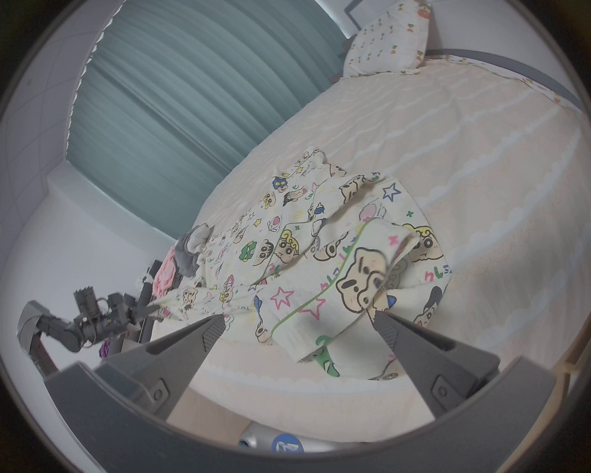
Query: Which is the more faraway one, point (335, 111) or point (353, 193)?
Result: Point (335, 111).
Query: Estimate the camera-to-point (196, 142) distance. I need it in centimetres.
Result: ~129.9 cm.
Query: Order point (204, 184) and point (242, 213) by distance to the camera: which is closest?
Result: Point (242, 213).
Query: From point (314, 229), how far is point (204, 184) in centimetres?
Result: ~190.2 cm.
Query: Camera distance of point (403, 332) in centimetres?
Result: ~6.3 cm.
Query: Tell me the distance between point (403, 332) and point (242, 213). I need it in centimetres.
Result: ~50.0 cm.
